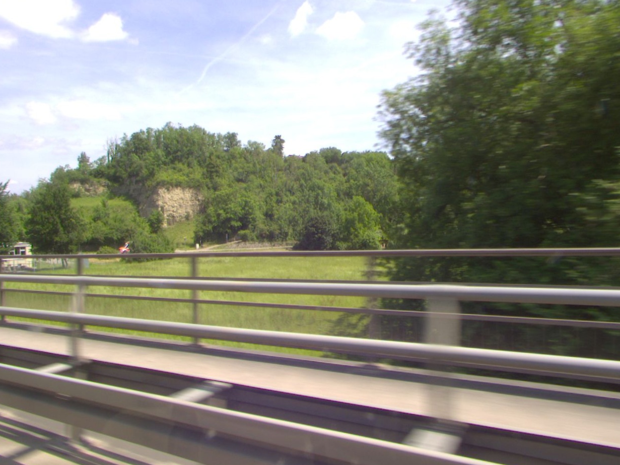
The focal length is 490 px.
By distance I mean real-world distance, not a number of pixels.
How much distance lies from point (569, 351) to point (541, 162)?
15.8 ft

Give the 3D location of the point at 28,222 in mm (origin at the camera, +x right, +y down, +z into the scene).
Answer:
(-41669, -1318, 71065)

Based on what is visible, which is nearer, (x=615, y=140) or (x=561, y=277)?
(x=561, y=277)

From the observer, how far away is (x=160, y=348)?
24360 millimetres

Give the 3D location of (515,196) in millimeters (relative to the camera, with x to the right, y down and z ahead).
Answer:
(4620, -767, 11495)

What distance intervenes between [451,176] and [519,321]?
254 inches

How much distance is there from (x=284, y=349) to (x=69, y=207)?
60182mm

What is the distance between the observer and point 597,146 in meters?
9.35

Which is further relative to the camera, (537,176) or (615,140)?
(537,176)

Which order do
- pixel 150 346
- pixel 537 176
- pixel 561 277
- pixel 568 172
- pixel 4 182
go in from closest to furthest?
pixel 561 277 < pixel 568 172 < pixel 537 176 < pixel 150 346 < pixel 4 182

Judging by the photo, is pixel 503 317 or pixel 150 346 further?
pixel 150 346

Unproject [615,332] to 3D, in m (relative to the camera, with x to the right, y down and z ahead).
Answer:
(4.54, 1.44, 7.56)

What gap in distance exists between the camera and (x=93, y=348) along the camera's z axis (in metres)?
6.50

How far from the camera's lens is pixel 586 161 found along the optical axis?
1001cm

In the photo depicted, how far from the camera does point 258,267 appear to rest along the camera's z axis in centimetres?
7066

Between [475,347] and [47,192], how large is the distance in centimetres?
7518

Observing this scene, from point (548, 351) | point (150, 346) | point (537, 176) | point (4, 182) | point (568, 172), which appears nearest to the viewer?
point (548, 351)

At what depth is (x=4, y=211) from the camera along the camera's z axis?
2595 inches

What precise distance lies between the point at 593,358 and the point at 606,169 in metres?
3.75

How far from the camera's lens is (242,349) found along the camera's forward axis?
24.5 metres

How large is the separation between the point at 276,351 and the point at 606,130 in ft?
60.7

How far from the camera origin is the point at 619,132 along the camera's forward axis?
9.82m

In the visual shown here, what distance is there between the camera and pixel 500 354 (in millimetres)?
9750
